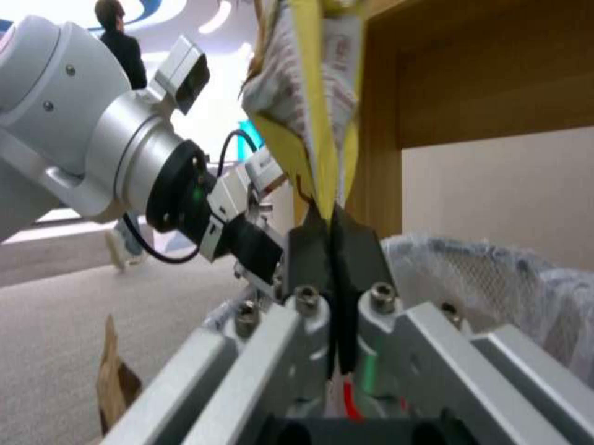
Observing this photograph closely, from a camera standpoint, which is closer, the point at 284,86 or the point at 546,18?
the point at 284,86

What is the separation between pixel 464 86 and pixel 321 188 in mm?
606

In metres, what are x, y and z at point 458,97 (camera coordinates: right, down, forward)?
(0.333, -0.191, 0.619)

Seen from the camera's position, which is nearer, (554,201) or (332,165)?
(332,165)

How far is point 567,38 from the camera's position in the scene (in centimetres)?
49.6

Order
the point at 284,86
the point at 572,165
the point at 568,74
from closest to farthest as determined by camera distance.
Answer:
1. the point at 284,86
2. the point at 568,74
3. the point at 572,165

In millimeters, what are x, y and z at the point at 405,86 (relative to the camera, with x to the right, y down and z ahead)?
(247, -232, 687)

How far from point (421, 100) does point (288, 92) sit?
2.062 feet

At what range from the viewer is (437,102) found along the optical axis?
2.118 feet

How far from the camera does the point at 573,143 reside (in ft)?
2.454

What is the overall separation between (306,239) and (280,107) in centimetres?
4.7

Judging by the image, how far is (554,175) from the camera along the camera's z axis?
78.1cm

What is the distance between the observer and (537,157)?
80.1cm

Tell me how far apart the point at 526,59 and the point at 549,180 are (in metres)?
0.389

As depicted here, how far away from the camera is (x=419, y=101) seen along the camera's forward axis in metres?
0.671

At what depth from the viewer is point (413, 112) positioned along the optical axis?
683mm

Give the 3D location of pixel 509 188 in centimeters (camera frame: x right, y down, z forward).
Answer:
(60.5, -7.1, 85.3)

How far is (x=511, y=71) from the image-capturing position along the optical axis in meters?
0.550

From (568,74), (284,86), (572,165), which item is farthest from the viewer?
(572,165)

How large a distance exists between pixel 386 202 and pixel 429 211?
413 mm

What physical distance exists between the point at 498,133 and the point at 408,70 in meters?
0.211

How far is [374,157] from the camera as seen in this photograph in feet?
2.089

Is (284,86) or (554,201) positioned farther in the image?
(554,201)
